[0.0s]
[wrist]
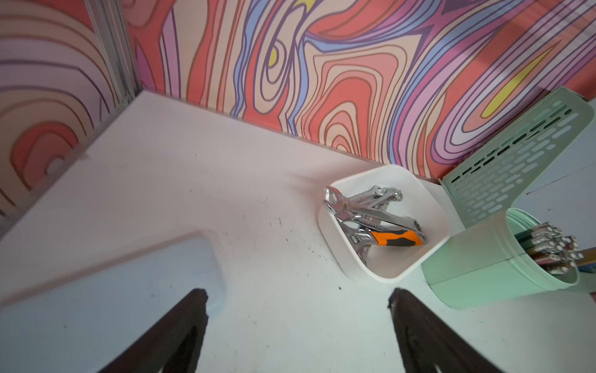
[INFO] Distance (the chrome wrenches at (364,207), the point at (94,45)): 53.4 centimeters
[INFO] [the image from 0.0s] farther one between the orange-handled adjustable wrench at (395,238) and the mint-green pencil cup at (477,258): the orange-handled adjustable wrench
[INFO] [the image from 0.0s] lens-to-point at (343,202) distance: 36.1 centimeters
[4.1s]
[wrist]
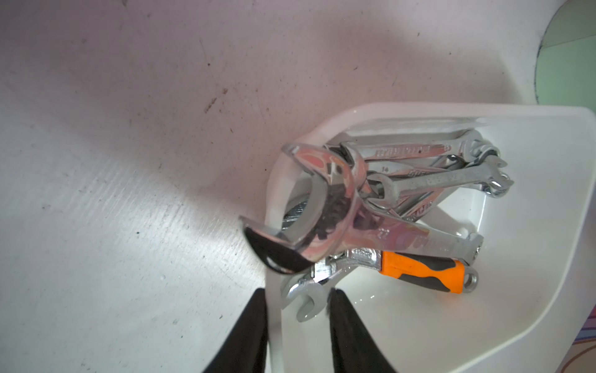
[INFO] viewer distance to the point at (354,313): 7.7 centimeters
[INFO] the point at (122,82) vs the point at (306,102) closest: the point at (122,82)
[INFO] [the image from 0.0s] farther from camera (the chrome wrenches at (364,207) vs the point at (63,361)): the chrome wrenches at (364,207)
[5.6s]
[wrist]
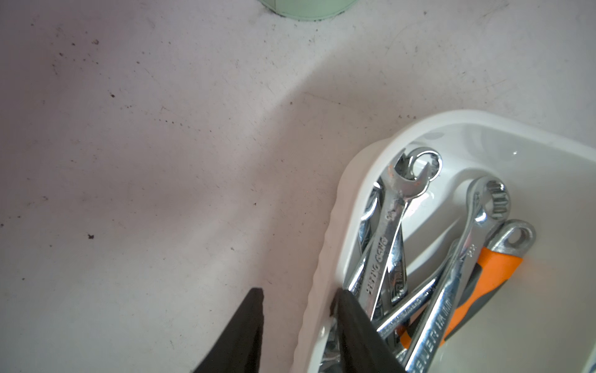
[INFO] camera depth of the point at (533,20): 14.7 centimeters
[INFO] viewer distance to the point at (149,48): 12.8 centimeters
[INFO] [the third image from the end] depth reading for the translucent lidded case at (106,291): 21.0 centimeters
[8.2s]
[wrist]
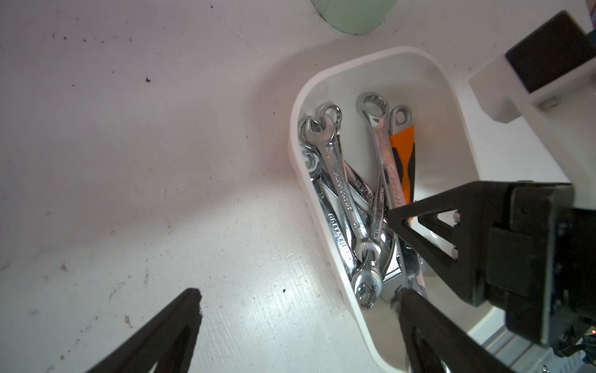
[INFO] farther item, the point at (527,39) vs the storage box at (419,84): the storage box at (419,84)
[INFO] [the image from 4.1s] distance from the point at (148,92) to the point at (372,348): 14.3 centimeters
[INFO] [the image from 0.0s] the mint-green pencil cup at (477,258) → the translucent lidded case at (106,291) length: 46.7 centimeters
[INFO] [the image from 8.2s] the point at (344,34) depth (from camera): 23.5 centimeters
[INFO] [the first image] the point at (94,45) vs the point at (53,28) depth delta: 6.2 centimeters
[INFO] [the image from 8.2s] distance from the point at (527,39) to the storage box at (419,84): 9.7 centimeters
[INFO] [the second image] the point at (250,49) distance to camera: 12.0 centimeters
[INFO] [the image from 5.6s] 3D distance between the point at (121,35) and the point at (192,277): 15.5 centimeters
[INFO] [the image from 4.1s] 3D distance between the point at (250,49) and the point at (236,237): 10.9 centimeters
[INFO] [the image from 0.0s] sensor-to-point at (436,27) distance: 36.5 centimeters
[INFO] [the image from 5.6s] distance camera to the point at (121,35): 12.6 centimeters
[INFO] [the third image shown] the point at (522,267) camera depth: 15.5 centimeters
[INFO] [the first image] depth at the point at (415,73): 41.8 centimeters
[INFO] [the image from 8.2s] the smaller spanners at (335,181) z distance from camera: 21.8 centimeters
